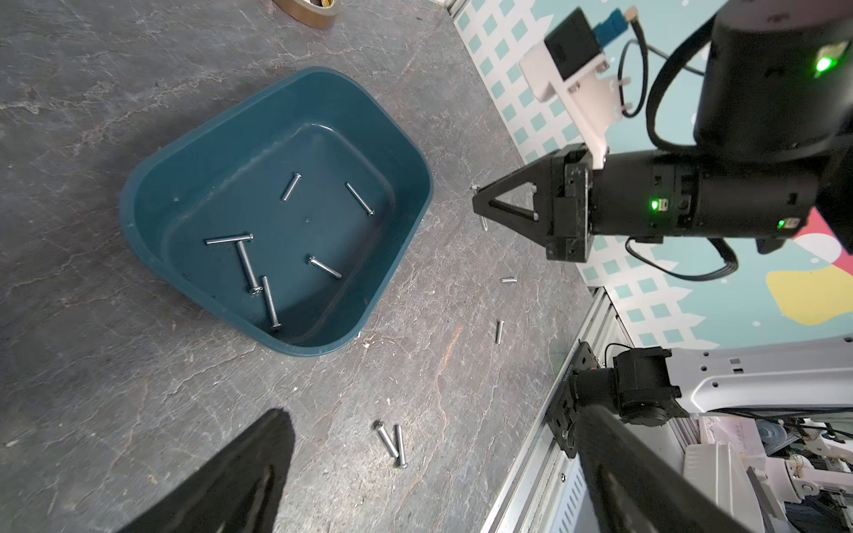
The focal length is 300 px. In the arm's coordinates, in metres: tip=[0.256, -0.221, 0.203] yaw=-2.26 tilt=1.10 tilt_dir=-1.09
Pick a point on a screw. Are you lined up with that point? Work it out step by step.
Screw: pixel (256, 289)
Going straight down, the gripper lands at: (279, 429)
Offset right in the image: about -0.041 m
Offset up in the image: about 0.093 m
Image right, in the arm's axes = (cos(yaw), sin(yaw)) = (cos(-2.26), sin(-2.26)) = (-0.636, -0.772)
Image up, in the arm's axes = (-sin(yaw), cos(yaw)) = (0.772, -0.636)
Move = offset right * image right + offset up * image up = -0.041 * (-0.636, -0.772) + 0.093 * (0.772, -0.636) = (0.098, -0.027) m
Goal = tip + move = (0.256, -0.221) + (0.098, -0.027) = (0.354, -0.248) m
Length of the move = sqrt(0.098^2 + (-0.027)^2) = 0.102 m
Lined up (within 0.02 m)? 0.102 >= 0.02, so no
